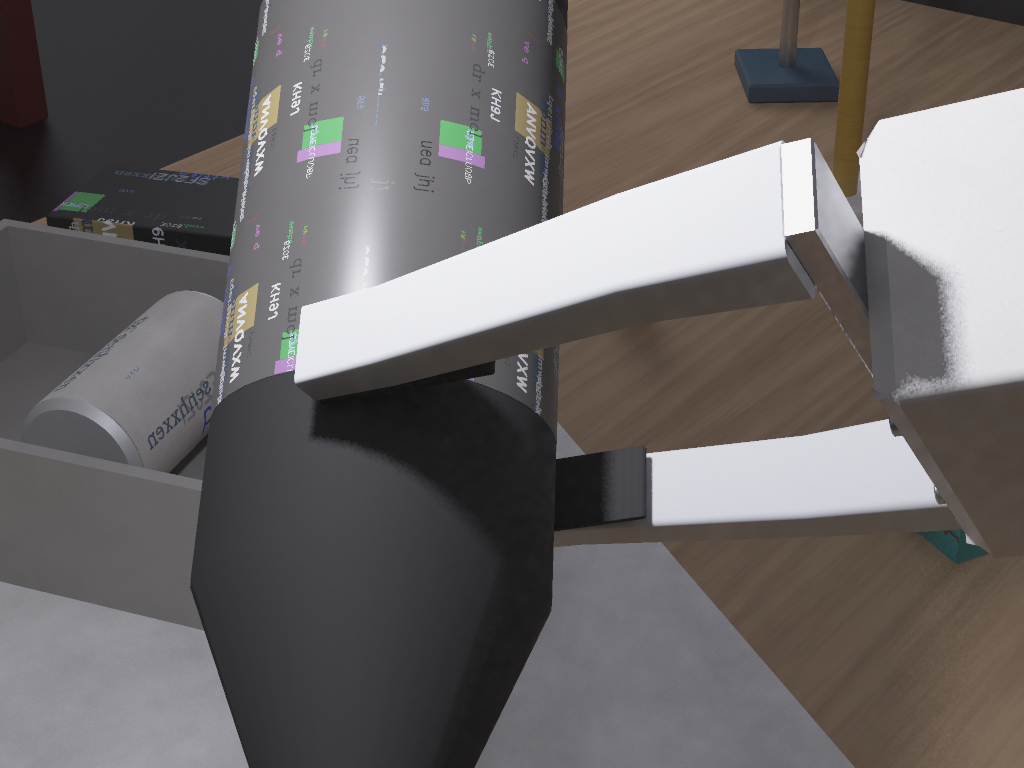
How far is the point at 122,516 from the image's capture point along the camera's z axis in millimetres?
753

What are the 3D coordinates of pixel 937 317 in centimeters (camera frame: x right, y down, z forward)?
(7.1, -1.1, 29.5)

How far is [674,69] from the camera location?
1367 mm

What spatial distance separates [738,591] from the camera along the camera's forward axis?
790 millimetres

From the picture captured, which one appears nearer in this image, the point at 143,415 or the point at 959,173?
the point at 959,173

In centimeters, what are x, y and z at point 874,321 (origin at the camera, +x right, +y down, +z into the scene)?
(6.3, -1.1, 30.4)

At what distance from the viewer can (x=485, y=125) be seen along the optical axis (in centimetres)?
38.4

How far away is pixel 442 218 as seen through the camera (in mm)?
369

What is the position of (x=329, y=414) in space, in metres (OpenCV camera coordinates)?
(-0.036, 0.006, 0.348)

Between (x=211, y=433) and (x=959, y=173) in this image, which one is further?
(x=211, y=433)

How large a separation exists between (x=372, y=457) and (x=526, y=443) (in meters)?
0.036

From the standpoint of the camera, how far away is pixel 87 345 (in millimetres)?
976

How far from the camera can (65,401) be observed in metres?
0.807

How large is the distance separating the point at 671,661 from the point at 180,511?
0.217 metres

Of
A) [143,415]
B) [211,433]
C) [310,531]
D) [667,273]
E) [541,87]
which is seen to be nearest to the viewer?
[667,273]

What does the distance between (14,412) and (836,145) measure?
1.732ft

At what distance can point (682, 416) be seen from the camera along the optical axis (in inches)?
36.23

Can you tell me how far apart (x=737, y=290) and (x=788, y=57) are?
106.2 centimetres

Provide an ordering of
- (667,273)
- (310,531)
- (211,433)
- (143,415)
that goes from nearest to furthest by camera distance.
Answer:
(667,273)
(310,531)
(211,433)
(143,415)

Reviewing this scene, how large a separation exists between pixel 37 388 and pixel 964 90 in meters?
0.738

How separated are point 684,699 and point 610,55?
2.543 ft

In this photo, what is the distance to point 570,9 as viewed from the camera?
1494 mm
